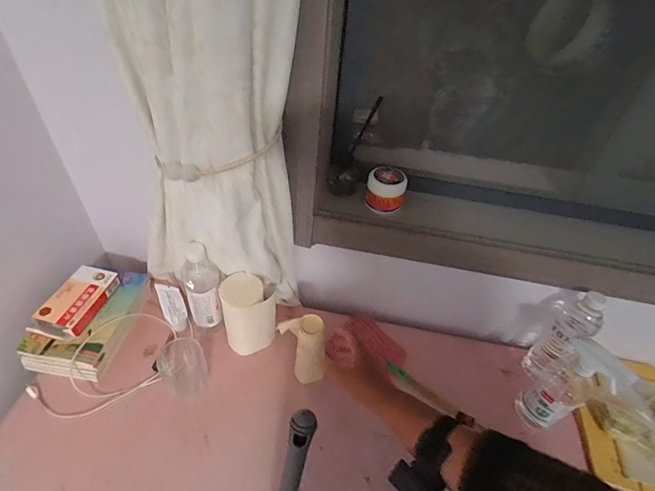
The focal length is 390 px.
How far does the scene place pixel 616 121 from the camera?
671 millimetres

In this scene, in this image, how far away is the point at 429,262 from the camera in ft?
2.327

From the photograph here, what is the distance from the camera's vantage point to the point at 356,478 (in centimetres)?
61.9

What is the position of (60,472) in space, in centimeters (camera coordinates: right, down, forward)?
(-40.8, 34.6, 58.1)

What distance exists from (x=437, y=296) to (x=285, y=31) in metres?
0.563

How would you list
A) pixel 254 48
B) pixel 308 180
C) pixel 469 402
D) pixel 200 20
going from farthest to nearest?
pixel 469 402
pixel 308 180
pixel 254 48
pixel 200 20

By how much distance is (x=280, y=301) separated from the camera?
796 millimetres

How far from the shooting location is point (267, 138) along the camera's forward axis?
52.6cm

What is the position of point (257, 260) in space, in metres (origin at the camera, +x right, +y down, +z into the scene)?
(-0.120, 0.025, 0.662)

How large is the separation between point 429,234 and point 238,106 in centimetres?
39.0

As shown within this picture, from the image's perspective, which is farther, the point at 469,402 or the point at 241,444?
the point at 469,402

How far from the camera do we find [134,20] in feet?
1.273

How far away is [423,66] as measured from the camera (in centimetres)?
157.7

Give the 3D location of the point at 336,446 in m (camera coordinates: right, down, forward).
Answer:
(0.015, 0.335, 0.645)

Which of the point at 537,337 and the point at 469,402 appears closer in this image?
the point at 469,402

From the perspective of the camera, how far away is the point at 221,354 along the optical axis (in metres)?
0.745

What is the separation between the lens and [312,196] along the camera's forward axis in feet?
2.150

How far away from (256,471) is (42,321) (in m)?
0.455

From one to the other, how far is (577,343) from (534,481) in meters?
0.297

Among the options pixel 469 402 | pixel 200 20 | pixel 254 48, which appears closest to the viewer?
pixel 200 20

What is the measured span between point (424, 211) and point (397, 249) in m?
0.117

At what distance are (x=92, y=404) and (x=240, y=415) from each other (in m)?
0.253

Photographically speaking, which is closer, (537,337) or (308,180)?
(308,180)
